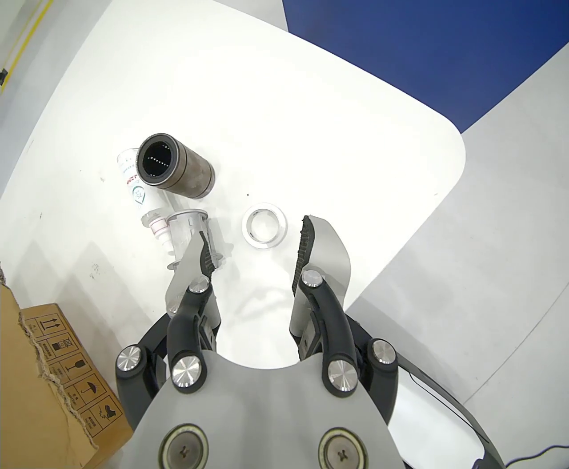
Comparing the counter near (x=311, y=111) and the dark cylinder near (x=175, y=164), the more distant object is the counter.
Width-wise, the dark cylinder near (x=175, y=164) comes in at 4.8 centimeters.
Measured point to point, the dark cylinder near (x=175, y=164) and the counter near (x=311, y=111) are 15.4 centimeters apart.
